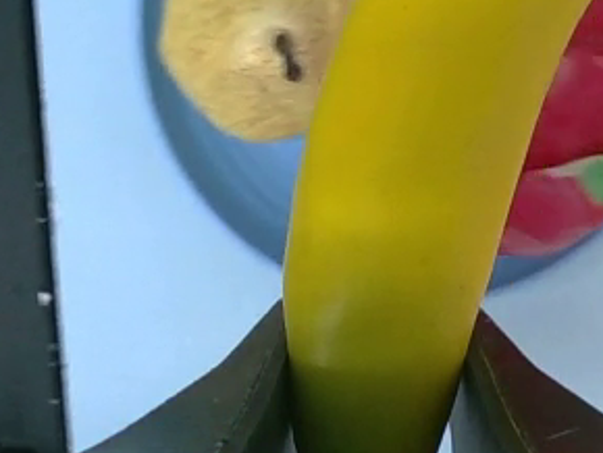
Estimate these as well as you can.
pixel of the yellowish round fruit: (256, 25)
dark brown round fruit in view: Nope
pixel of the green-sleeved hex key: Not in view
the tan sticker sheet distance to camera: No tan sticker sheet in view
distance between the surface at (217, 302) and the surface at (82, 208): 64 millimeters
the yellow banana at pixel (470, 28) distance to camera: 94 millimeters
